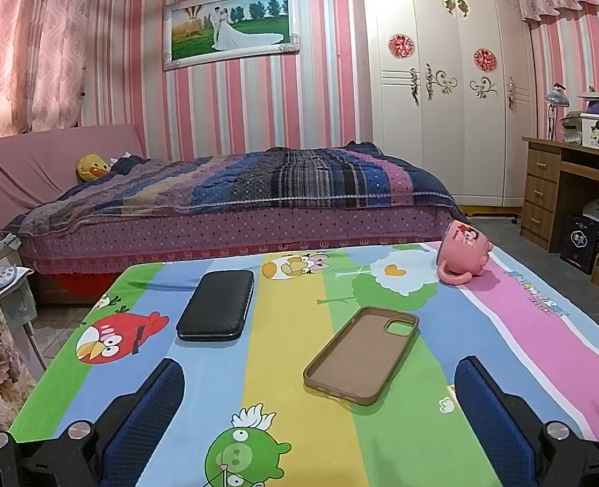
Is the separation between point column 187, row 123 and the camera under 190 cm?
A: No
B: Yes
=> A
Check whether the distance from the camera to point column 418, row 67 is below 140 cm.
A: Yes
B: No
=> B
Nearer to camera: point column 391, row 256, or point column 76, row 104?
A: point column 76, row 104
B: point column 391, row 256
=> B
